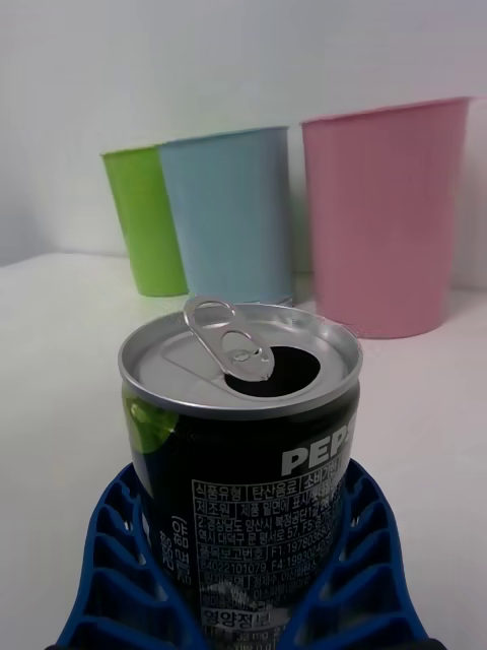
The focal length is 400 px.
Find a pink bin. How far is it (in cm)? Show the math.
Position in the image: (383, 204)
Edge pixels: (385, 108), (402, 336)
Apparent size = sqrt((402 - 385)^2 + (336 - 108)^2) = 229 px
Actual size ≈ 21.9 cm
Depth = focal length * actual size / apparent size = 400 * 21.9 / 229 = 38.3 cm
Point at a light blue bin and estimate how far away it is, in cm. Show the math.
Position in the image: (232, 210)
Edge pixels: (173, 219), (289, 214)
Apparent size = sqrt((289 - 173)^2 + (219 - 214)^2) = 116 px
Actual size ≈ 14.0 cm
Depth = focal length * actual size / apparent size = 400 * 14.0 / 116 = 48.3 cm
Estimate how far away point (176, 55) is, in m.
0.62
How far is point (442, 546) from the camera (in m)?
0.22
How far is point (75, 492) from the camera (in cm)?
29.1
